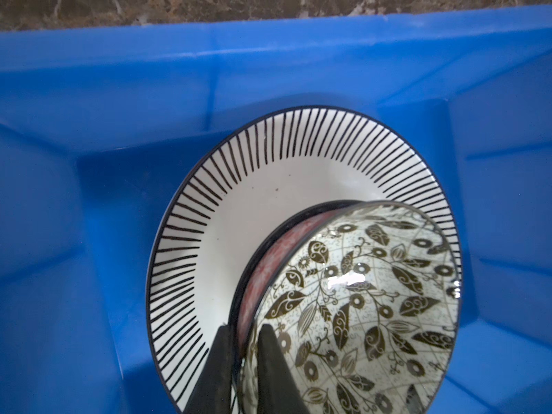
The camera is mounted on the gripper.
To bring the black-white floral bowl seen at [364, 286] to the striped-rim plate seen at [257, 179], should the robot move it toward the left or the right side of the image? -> left
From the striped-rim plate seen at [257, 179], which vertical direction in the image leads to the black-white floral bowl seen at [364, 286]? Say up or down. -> down
